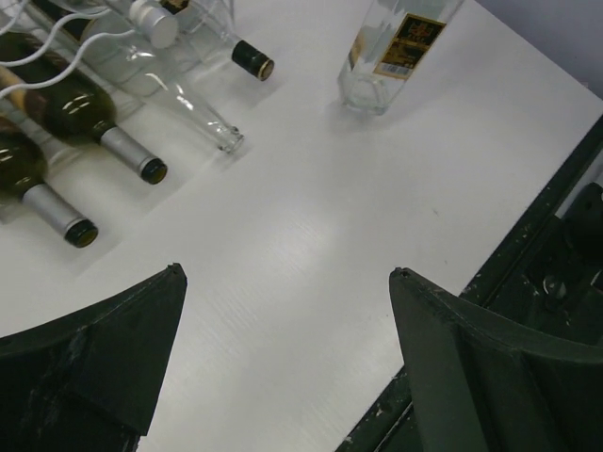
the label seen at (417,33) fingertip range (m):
0.327
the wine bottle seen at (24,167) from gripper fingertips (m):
0.339
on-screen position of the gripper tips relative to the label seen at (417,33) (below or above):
below
